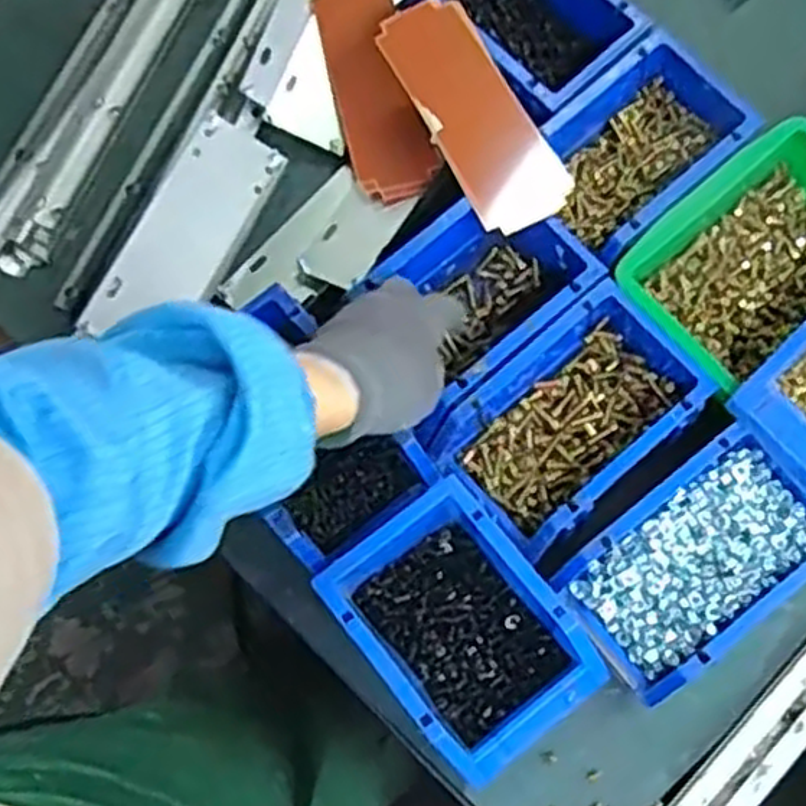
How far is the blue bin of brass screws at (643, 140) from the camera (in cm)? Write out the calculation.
Opposite edges: (556, 222), (712, 78)
Physical span ≈ 14.8 cm
Span in pixels = sqrt((712 - 556)^2 + (222 - 78)^2) = 212 px
Focal length ≈ 920 px
Distance from the camera = focal length * physical span / span in pixels = 920 * 14.8 / 212 = 64.2 cm
